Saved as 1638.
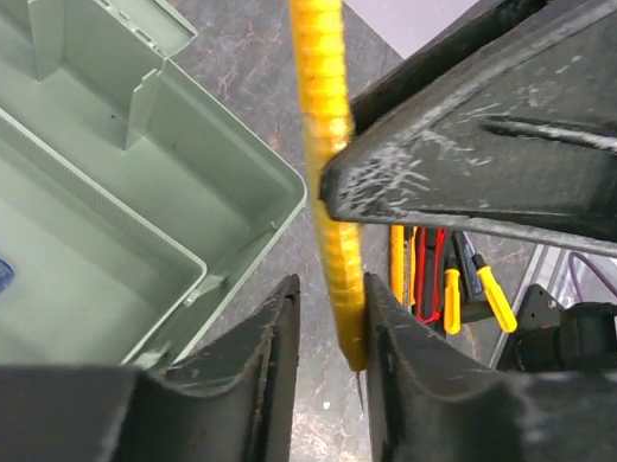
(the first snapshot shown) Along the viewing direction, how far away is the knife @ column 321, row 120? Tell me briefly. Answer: Approximately 3.7 inches.
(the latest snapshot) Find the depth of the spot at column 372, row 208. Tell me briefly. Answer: 3.8 inches from the camera.
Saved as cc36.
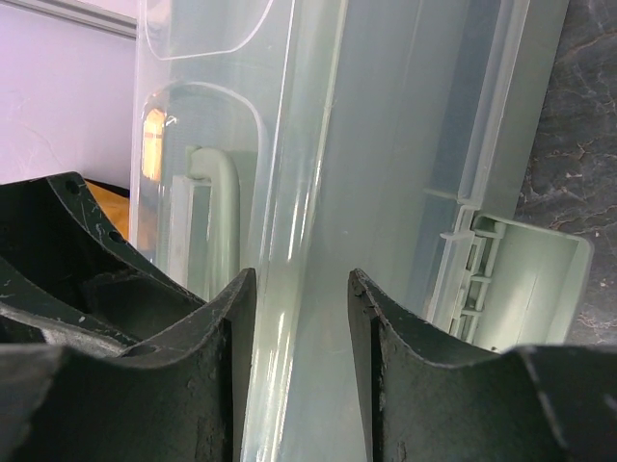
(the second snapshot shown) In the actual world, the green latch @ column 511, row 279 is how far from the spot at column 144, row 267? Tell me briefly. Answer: Best guess: 7.3 inches.
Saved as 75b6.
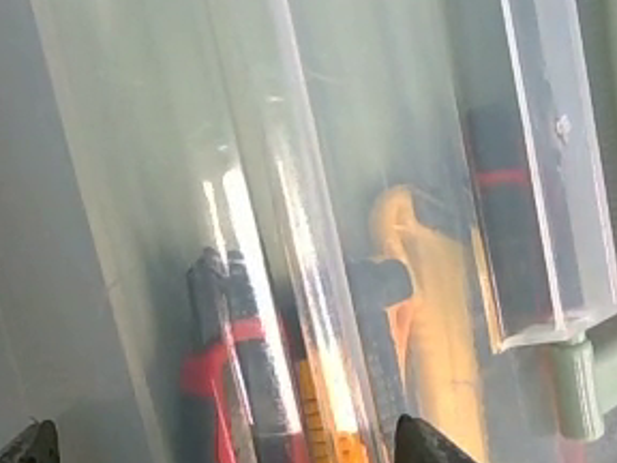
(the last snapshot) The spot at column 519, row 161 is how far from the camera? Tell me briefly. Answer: The depth is 6.7 inches.
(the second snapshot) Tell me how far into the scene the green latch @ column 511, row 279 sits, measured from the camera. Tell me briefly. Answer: About 7.7 inches from the camera.
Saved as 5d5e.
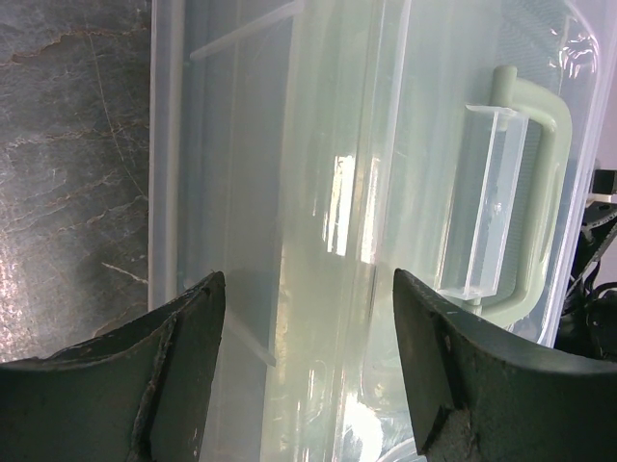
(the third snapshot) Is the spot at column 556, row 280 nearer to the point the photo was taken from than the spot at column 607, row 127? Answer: yes
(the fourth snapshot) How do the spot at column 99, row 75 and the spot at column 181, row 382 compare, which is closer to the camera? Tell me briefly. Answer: The spot at column 181, row 382 is closest.
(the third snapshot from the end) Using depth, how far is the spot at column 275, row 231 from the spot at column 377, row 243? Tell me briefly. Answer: They're about 2.2 inches apart.
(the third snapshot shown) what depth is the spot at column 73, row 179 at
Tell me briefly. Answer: 5.1 inches or so.
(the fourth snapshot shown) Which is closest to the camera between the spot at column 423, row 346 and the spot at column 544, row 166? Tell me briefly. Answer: The spot at column 423, row 346 is nearer the lens.
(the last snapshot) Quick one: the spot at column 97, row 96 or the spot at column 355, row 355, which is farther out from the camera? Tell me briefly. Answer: Farther: the spot at column 97, row 96
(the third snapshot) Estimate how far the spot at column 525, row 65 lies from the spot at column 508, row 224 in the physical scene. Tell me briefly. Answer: Estimated: 1.2 inches.
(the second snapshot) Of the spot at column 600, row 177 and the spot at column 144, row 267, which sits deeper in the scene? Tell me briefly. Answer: That would be the spot at column 600, row 177.
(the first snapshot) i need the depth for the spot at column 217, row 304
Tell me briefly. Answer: 13.5 inches.
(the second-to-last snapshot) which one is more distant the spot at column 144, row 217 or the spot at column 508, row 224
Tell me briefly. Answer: The spot at column 508, row 224, it's more distant.
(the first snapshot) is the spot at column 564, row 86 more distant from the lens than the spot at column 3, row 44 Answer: no
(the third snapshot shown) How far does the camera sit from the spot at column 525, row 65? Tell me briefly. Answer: It's about 6.6 inches away.
